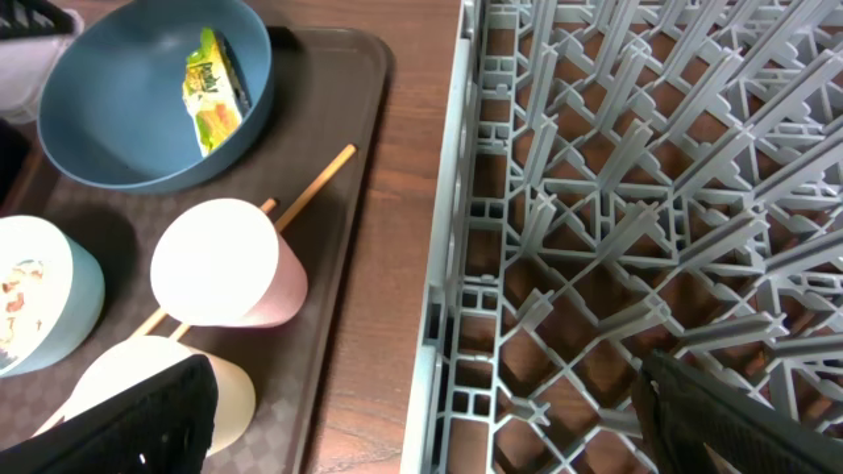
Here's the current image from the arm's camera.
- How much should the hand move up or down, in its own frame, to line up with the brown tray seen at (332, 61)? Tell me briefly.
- It's 5.4cm up in the gripper's frame.
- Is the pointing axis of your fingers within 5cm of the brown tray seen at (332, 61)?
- no
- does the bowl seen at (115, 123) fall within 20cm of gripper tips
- no
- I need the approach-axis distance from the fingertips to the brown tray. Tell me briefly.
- 35.7cm from the fingertips.
